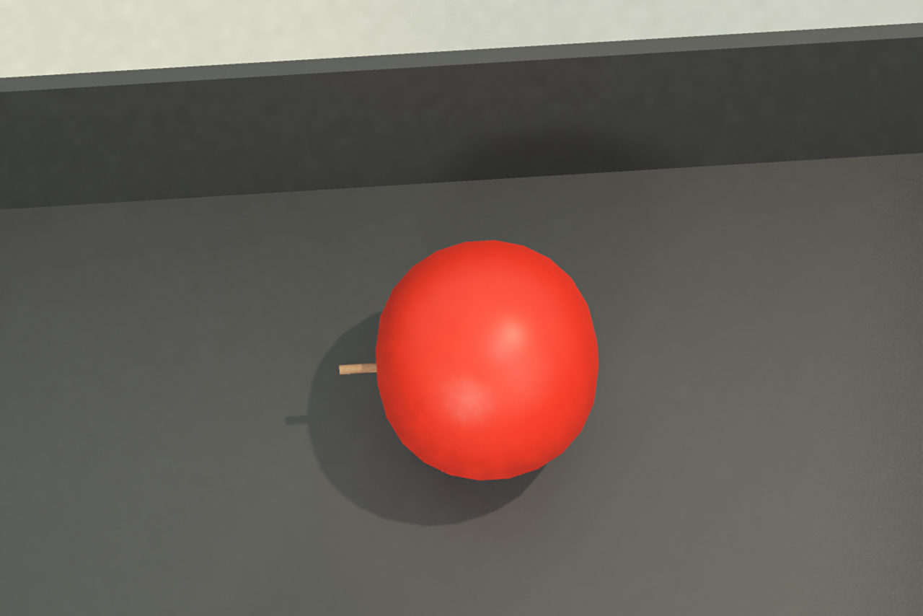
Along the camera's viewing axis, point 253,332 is 86 cm out.
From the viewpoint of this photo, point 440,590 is 83 cm away.
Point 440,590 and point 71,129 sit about 16 cm from each other.
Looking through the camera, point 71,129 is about 83 cm away.
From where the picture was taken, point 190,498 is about 84 cm away.
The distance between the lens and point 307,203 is 87 cm.
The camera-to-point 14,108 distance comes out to 82 cm.
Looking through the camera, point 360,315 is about 86 cm away.
